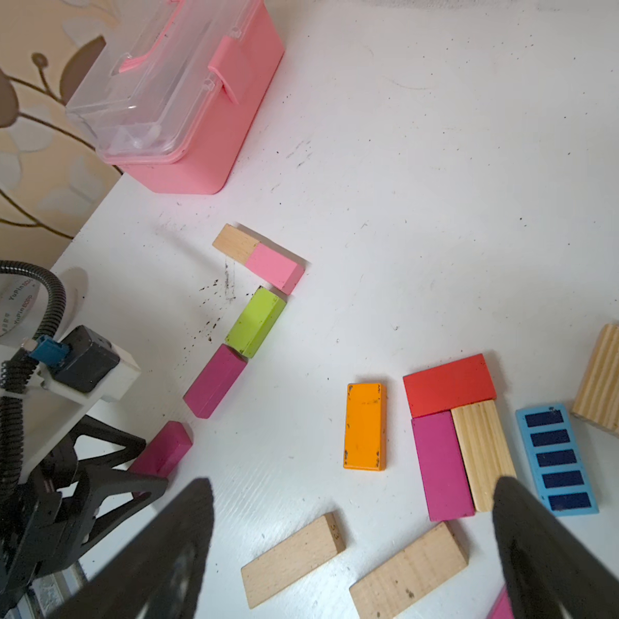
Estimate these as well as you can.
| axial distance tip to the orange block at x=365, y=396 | 14.7 centimetres. |
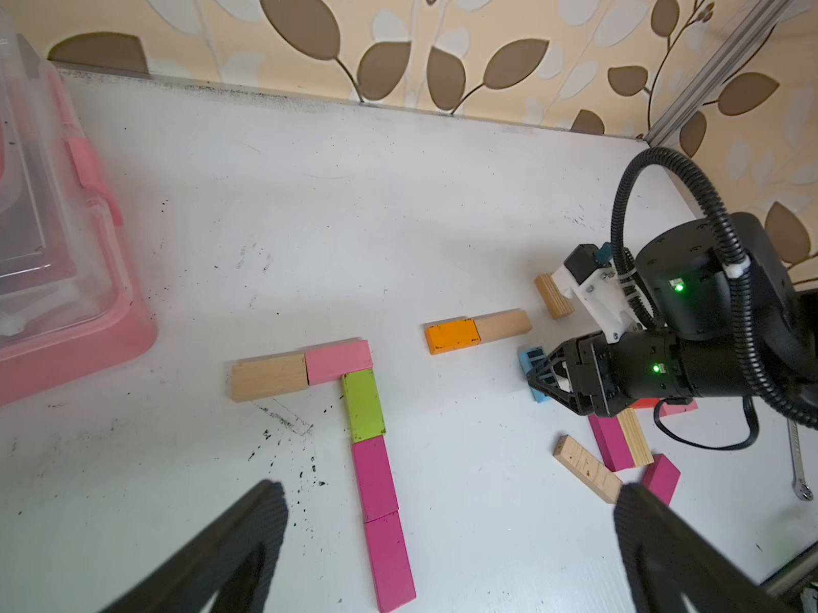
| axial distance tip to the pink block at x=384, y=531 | 11.0 centimetres. |
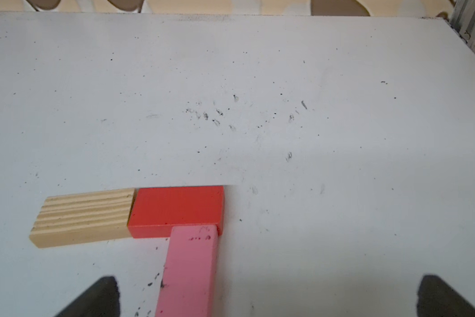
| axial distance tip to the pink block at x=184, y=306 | 4.7 centimetres. |
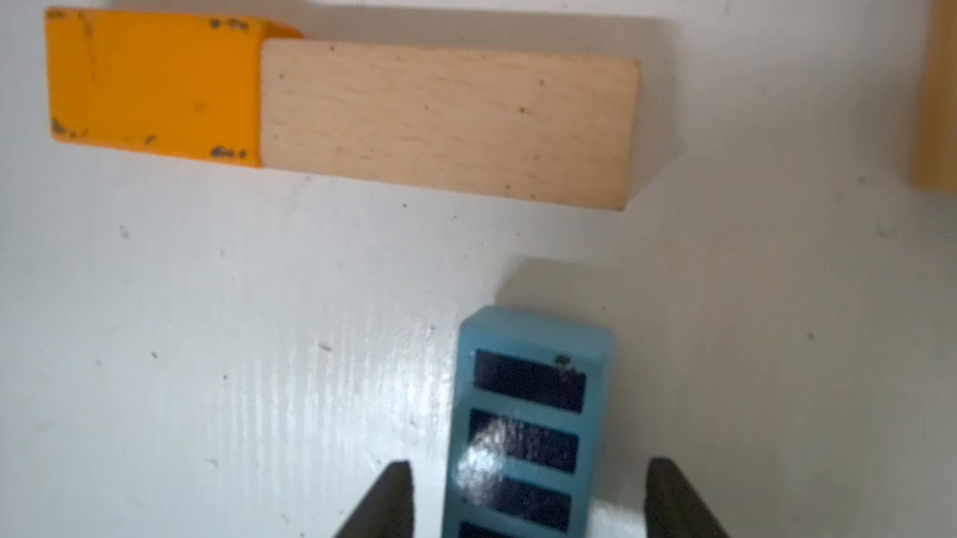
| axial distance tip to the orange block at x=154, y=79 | 4.3 centimetres. |
